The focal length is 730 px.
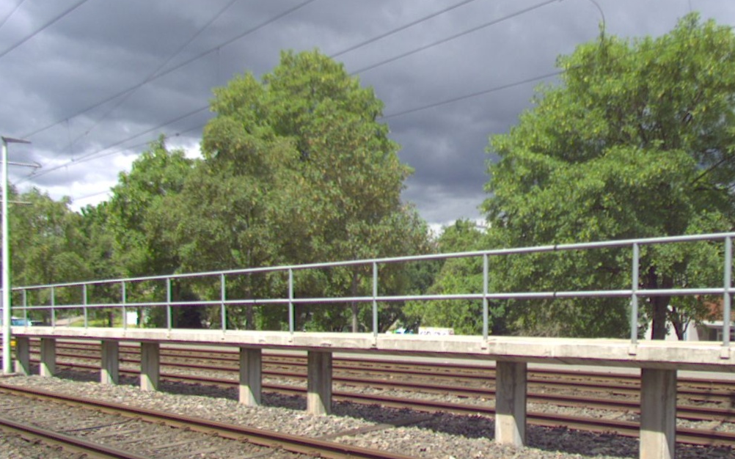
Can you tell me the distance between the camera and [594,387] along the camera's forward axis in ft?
37.6

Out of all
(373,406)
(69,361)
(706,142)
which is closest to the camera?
(373,406)

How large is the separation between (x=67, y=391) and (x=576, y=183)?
16.7 metres

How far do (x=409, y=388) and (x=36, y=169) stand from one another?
25947 mm

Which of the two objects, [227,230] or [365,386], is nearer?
[365,386]

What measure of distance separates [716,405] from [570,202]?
15.9m

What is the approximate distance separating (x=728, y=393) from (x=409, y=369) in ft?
24.4

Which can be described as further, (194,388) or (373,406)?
(194,388)

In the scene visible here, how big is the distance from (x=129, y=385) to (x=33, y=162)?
21278 mm

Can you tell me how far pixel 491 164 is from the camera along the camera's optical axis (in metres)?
30.0

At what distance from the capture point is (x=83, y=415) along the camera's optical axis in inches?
432

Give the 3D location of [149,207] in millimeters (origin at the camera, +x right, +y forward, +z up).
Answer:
(-10127, 36103, 923)

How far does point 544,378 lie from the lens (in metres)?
14.0

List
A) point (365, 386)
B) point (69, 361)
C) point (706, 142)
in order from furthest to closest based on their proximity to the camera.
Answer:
point (706, 142), point (69, 361), point (365, 386)

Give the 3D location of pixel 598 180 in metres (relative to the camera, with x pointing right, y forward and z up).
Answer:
(7.50, 23.31, 1.56)

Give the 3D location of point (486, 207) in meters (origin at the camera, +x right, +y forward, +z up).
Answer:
(4.85, 29.46, 0.88)

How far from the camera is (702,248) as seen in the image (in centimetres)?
2347

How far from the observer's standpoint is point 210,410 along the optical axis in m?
10.6

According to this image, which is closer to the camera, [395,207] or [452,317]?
[395,207]

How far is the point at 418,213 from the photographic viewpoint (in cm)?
2721

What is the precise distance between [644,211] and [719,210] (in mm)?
2796

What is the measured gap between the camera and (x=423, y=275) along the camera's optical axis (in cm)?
7800

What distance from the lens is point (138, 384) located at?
14.7 m
